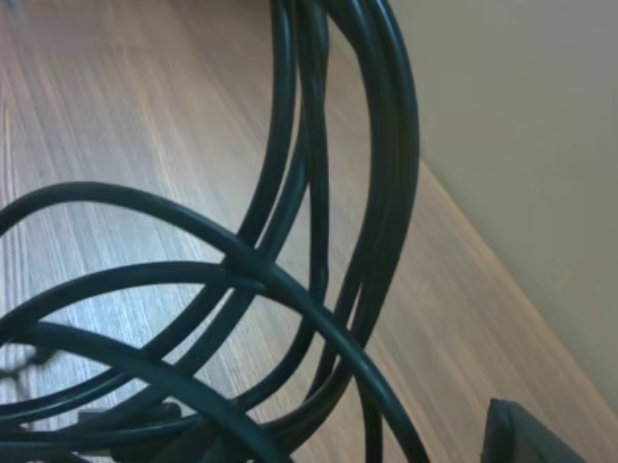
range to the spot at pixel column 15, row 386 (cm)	36
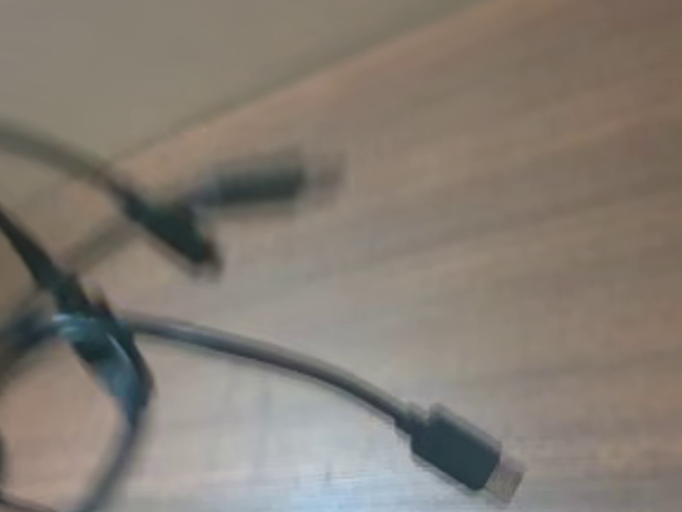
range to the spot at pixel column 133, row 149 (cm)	84
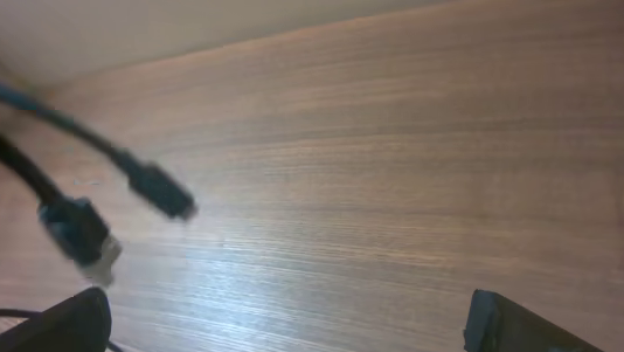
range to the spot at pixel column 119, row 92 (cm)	73
